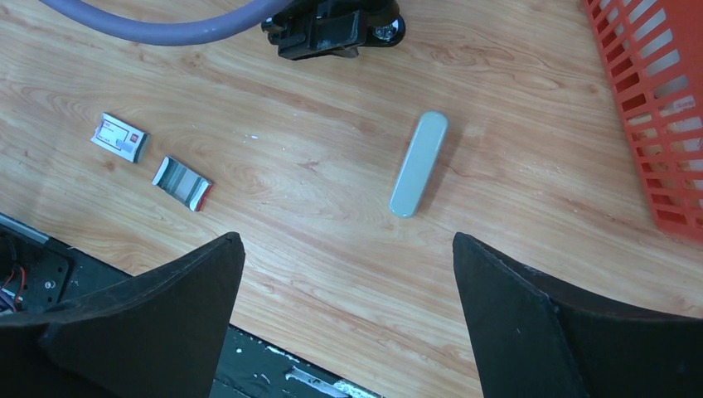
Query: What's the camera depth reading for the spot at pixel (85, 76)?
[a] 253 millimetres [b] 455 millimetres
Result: b
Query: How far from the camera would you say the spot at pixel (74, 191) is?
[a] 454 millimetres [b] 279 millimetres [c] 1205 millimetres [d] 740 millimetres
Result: a
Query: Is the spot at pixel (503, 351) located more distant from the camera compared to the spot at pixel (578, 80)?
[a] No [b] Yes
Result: a
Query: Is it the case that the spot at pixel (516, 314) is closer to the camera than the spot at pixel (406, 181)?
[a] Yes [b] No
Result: a
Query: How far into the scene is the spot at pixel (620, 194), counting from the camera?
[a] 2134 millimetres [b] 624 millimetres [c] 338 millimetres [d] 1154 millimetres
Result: c
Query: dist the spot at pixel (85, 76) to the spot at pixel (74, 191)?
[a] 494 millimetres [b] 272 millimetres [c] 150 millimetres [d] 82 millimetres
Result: c
